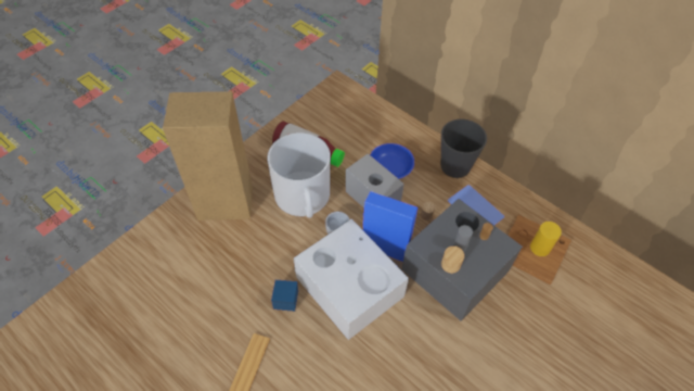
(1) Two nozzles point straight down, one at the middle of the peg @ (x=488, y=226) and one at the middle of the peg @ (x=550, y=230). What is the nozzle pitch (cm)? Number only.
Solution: 11.2
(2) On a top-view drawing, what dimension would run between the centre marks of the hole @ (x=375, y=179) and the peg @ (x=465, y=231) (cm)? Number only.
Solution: 18.1
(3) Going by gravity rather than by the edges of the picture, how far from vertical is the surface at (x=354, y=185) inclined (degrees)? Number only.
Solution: 1
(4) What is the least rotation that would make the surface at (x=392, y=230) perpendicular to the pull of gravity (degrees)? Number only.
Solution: 90
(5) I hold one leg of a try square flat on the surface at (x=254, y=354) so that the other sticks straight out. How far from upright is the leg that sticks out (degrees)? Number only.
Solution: 0
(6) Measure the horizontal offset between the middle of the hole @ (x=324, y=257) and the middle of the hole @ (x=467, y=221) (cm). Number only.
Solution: 22.5
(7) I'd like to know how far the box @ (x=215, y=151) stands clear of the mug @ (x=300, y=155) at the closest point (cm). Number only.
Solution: 3.8
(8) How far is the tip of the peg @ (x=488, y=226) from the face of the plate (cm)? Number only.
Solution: 2.6
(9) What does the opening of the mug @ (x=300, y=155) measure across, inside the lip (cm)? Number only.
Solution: 9.5
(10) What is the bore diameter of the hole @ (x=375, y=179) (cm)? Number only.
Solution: 2.5
